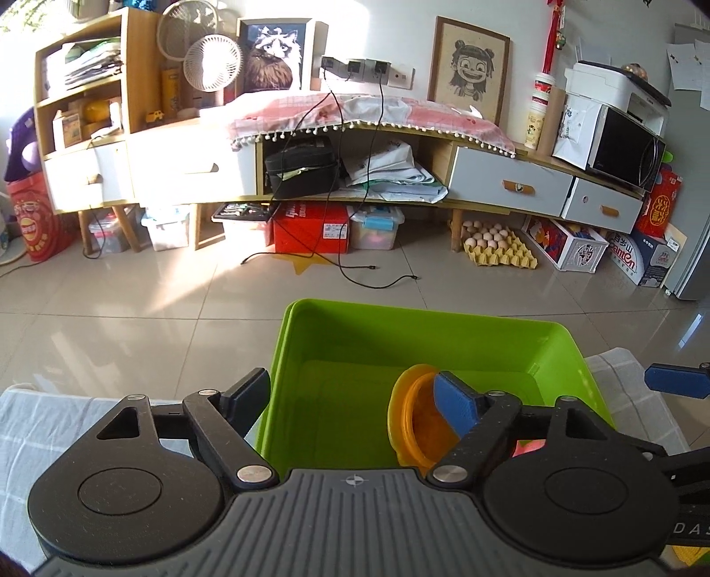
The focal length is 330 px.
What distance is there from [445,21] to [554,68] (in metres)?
0.48

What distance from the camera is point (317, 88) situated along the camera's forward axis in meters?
0.92

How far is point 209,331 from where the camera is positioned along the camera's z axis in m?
0.76

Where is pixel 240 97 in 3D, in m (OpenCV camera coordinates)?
(-0.343, -0.613, 0.830)

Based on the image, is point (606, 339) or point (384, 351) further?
point (606, 339)

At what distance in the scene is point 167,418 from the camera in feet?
0.28

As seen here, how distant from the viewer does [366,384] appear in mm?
276

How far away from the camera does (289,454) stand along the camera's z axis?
21.3cm

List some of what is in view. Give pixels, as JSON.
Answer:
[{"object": "checked cloth", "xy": [53, 426]}]

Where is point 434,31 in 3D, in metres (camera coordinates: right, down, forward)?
(0.274, -0.917, 0.834)

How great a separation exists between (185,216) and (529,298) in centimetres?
113.1

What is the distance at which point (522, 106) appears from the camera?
1.01 meters

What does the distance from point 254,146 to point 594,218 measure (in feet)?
4.03

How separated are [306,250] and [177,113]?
64.7cm

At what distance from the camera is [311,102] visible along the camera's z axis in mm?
793

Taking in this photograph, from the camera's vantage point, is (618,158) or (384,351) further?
(618,158)

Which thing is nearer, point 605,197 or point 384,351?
point 384,351

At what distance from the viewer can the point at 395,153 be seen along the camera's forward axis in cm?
90.0
